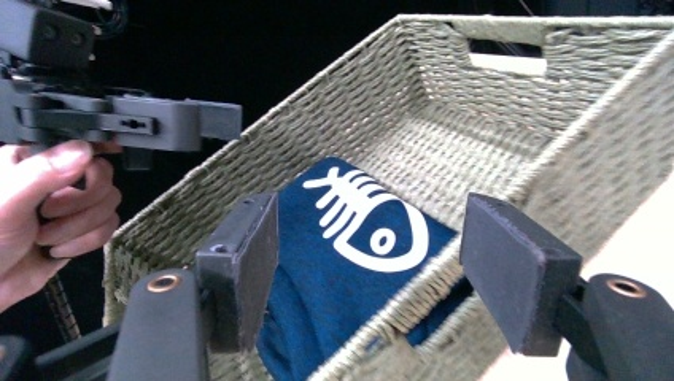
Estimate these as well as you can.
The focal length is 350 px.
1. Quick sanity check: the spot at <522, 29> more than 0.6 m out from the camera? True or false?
False.
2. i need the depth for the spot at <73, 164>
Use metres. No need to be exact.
0.19 m.
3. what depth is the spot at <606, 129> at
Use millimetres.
184 mm.
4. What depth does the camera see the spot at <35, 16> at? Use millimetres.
196 mm.
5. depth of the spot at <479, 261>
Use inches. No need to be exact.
4 in.
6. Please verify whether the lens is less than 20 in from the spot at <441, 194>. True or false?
True.
